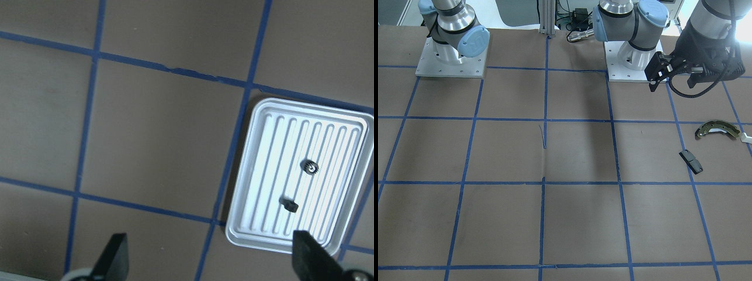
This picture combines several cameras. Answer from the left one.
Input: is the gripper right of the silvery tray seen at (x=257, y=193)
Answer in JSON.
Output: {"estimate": false}
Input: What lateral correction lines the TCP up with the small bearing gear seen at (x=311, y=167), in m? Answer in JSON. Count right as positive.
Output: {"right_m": 0.185}
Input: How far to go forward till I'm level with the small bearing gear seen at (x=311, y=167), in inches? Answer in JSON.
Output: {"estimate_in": 10.9}
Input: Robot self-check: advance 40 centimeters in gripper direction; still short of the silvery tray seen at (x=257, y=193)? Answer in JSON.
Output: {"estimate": false}
